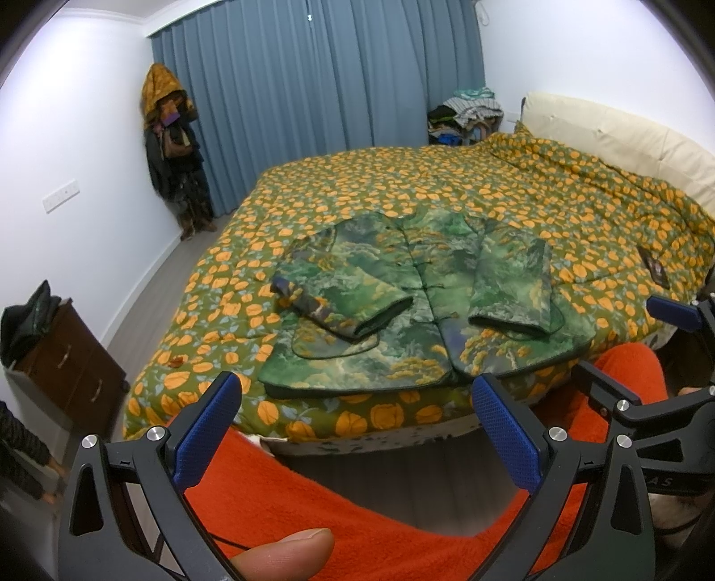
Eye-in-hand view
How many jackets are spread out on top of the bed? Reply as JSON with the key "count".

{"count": 1}

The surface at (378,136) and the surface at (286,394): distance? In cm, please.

259.8

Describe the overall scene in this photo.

This is a bedroom with white walls, blue curtains and a large bed covered in a green cloth with an orange and yellow floral print. A green patterned jacket is spread out on the bed, and clothes and bags hang by the curtain on the left. Black gripper parts with blue pads and some bright orange-red fabric are in the foreground.

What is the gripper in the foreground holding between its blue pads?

Nothing, it is open and empty.

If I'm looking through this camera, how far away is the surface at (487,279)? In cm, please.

48.2

